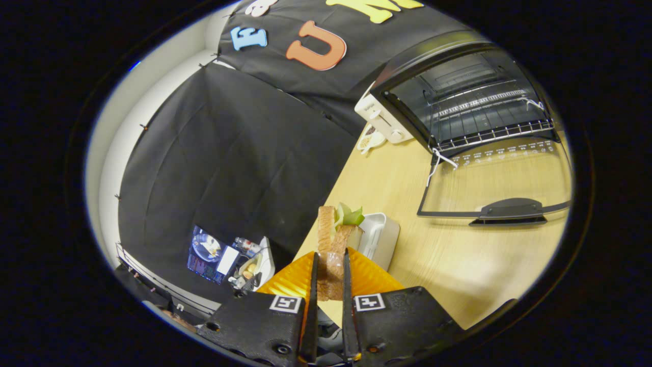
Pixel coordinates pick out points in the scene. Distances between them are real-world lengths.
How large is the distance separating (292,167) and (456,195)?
0.800m

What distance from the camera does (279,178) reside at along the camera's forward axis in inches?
33.90

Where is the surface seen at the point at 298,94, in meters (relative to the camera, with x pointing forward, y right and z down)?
(0.802, -0.184, -0.632)

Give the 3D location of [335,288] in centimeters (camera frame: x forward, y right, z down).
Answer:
(10.9, 0.4, 8.8)

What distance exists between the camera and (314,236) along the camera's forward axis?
51.3 cm

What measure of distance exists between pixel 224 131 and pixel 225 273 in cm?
90.6

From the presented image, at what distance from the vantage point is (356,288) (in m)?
0.079

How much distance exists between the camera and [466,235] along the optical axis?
14.8 cm

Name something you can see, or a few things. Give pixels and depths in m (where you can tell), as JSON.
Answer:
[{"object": "small white dish", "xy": [370, 139], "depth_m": 0.528}, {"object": "screen", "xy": [211, 255], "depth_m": 0.647}, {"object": "wire rack", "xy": [488, 134]}, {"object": "sandwich", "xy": [333, 240]}, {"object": "wooden table", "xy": [458, 260], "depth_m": 0.138}, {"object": "toaster oven", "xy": [458, 102]}]

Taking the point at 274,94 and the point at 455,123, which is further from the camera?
the point at 274,94

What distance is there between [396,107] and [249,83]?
3.241 feet

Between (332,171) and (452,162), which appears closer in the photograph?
(452,162)

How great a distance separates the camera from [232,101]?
27.87 inches

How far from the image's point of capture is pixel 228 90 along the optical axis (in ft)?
2.253

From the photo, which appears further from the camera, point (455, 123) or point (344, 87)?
point (344, 87)

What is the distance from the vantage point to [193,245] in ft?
1.989

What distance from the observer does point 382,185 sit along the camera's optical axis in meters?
0.368

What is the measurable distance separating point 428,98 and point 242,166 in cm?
85.4
